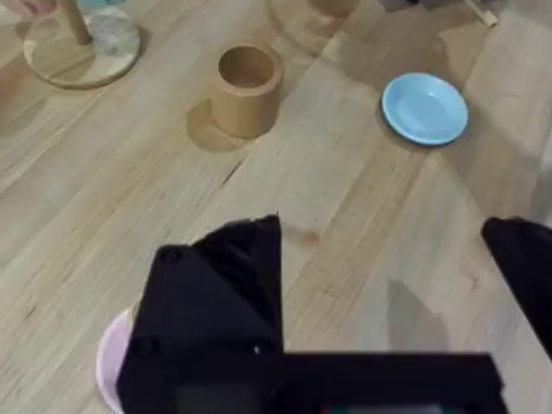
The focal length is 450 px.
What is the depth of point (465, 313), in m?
0.34
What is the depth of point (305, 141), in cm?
39.6
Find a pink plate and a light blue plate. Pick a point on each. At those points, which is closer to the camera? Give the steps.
Pink plate: pixel (113, 347), depth ≈ 29.9 cm
Light blue plate: pixel (426, 114), depth ≈ 41.7 cm
Compare the depths: 29.9 < 41.7
Closer: pink plate
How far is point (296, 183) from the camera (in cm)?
37.7
